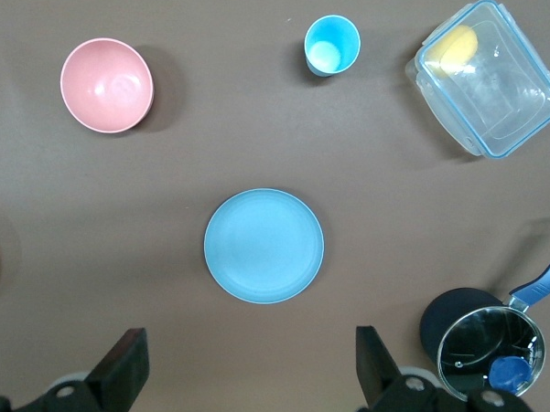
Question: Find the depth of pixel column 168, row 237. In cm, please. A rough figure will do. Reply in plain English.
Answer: Roughly 62 cm from the viewpoint.

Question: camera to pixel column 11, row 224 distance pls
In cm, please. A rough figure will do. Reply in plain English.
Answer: Somewhere near 61 cm.

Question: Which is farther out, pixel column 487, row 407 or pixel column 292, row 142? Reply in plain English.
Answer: It would be pixel column 292, row 142.

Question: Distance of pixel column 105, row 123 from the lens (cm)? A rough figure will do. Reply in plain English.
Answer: It's 56 cm away.

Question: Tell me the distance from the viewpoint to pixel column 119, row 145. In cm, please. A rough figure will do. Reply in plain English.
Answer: About 59 cm from the camera.

